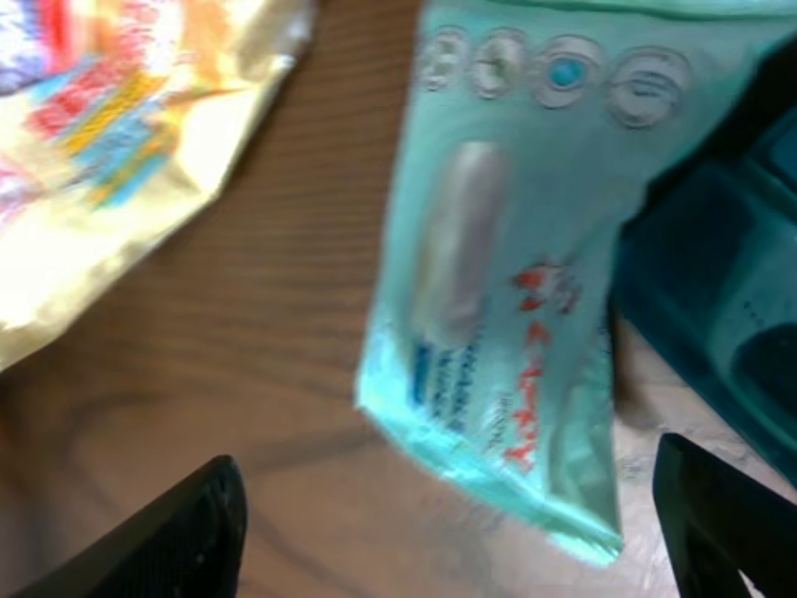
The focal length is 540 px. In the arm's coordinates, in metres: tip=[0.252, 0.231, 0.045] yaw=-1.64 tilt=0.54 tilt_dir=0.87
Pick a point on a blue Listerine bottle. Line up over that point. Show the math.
Blue Listerine bottle: pixel (794, 284)
Where the gripper would land: (475, 452)
Gap right in the picture ≈ 0.054 m
Gap up in the picture ≈ 0.038 m
Picture right, in the arm's axes = (cos(yaw), sin(yaw)) = (cos(-1.64), sin(-1.64)) = (-0.069, -0.998)
Picture up, in the arm's axes = (-sin(yaw), cos(yaw)) = (0.998, -0.069)
Move = gap right × picture right + gap up × picture up = 0.054 × (-0.069, -0.998) + 0.038 × (0.998, -0.069) = (0.034, -0.057) m
Goal = tip + move = (0.252, 0.231) + (0.034, -0.057) = (0.286, 0.174) m
Distance to move = √(0.034² + (-0.057)²) = 0.066 m
Already lined up (within 0.02 m)? 0.066 ≥ 0.02, so no
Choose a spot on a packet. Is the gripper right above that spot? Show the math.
Packet: pixel (97, 155)
Where the gripper would land: (475, 452)
Gap right in the picture ≈ -0.120 m
Gap up in the picture ≈ 0.068 m
Picture right, in the arm's axes = (cos(yaw), sin(yaw)) = (cos(-1.64), sin(-1.64)) = (-0.069, -0.998)
Picture up, in the arm's axes = (-sin(yaw), cos(yaw)) = (0.998, -0.069)
Move = gap right × picture right + gap up × picture up = -0.120 × (-0.069, -0.998) + 0.068 × (0.998, -0.069) = (0.076, 0.115) m
Goal = tip + move = (0.252, 0.231) + (0.076, 0.115) = (0.328, 0.346) m
Distance to move = √(0.076² + 0.115²) = 0.138 m
Lined up (within 0.02 m)? 0.138 ≥ 0.02, so no
